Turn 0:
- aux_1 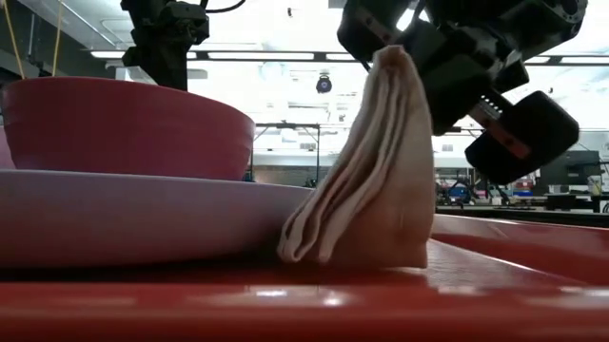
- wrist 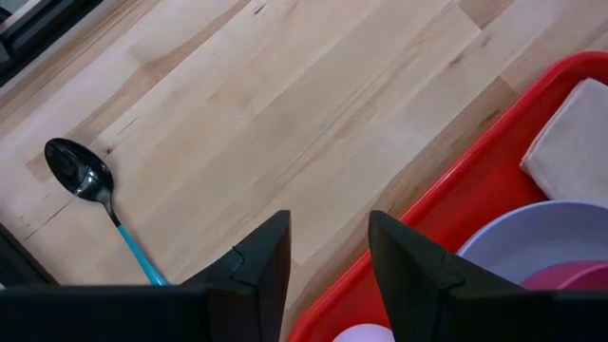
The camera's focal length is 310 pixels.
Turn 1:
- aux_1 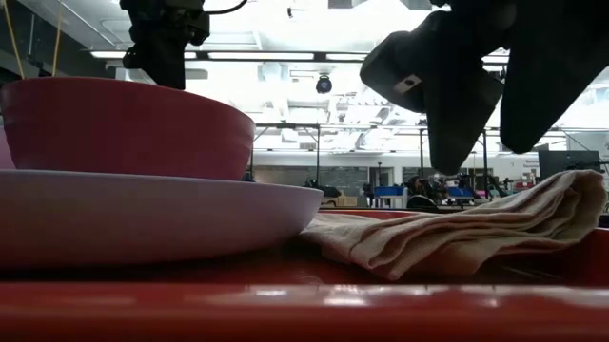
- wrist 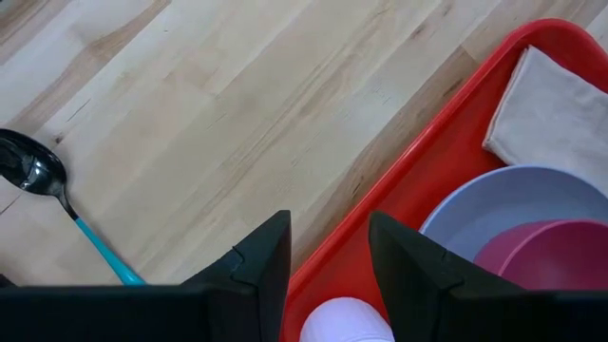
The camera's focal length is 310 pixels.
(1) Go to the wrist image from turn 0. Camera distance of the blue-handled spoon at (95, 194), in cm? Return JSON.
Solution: {"value_cm": 27.9}
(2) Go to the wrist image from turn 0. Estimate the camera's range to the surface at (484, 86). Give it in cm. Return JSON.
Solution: {"value_cm": 31.0}
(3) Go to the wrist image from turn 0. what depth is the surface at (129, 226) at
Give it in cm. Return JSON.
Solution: {"value_cm": 28.9}
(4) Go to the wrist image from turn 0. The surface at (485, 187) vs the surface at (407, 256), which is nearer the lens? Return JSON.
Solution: {"value": "surface at (407, 256)"}
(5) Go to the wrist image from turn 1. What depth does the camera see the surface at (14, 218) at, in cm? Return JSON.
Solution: {"value_cm": 26.5}
